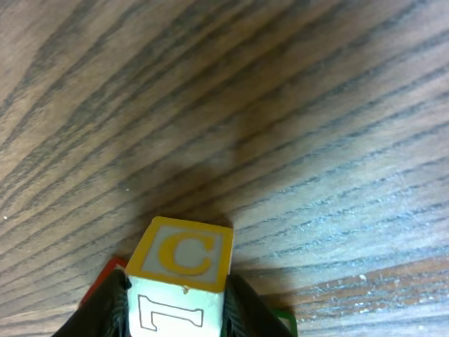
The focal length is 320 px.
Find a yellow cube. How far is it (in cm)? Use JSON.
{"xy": [179, 262], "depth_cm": 9.4}
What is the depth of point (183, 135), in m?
0.101
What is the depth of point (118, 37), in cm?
9.2
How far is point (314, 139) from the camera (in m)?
0.091
